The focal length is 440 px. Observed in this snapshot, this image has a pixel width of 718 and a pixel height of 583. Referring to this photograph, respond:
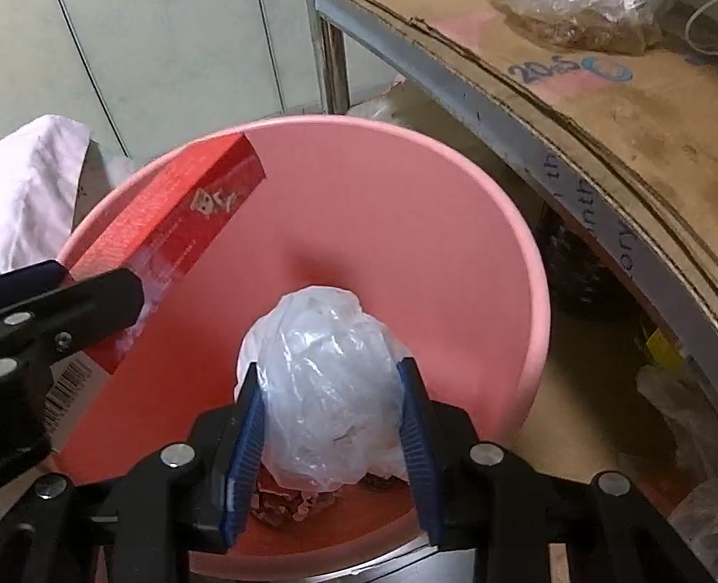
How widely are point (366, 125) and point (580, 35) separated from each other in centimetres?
14.5

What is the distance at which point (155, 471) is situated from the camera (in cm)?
7.0

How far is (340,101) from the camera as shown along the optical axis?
1.683 feet

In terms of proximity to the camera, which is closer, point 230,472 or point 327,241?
point 230,472

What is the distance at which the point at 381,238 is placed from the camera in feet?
0.868

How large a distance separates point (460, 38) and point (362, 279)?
17.1cm

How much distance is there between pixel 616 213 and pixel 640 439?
0.436 metres

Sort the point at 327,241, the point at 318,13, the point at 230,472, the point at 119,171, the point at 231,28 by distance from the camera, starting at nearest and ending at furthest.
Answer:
the point at 230,472 → the point at 327,241 → the point at 119,171 → the point at 318,13 → the point at 231,28

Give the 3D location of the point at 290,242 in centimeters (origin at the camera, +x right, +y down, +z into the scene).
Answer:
(-4.5, -3.2, 28.7)

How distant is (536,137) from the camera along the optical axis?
0.187m

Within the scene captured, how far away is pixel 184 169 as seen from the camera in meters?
0.154

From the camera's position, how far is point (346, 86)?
50.1 cm

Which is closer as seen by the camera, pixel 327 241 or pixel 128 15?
pixel 327 241

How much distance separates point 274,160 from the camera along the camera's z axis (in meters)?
0.243

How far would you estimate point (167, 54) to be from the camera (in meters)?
0.760

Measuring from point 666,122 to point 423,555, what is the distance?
0.541 metres

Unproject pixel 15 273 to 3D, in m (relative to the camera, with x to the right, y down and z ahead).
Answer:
(-0.123, -0.004, 0.121)

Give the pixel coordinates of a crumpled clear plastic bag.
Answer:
(323, 389)
